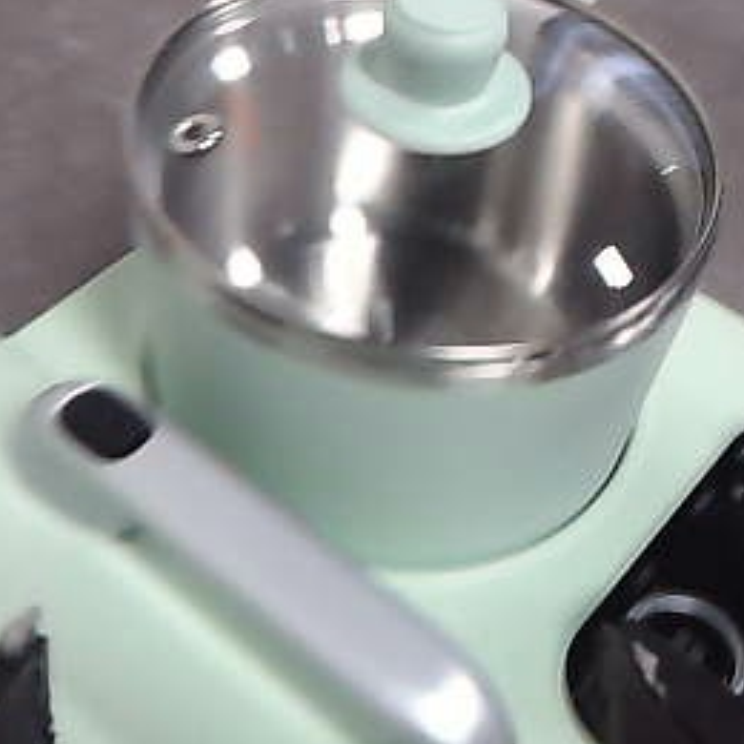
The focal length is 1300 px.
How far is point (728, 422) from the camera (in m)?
0.402
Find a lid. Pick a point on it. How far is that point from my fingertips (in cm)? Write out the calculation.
Where the fingertips would meet: at (337, 668), depth: about 12.3 cm
Lid: at (499, 133), depth: about 32.6 cm
Ahead = object depth - fingertip depth = 32.6 - 12.3 = 20.3 cm
Right of the fingertips: about 4.2 cm
Down from the fingertips: about -8.6 cm
Distance = sqrt(ahead^2 + right^2 + down^2) = sqrt(20.3^2 + 4.2^2 + (-8.6)^2) = 22.4 cm
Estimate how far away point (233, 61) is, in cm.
35.9
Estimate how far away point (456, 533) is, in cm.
34.9
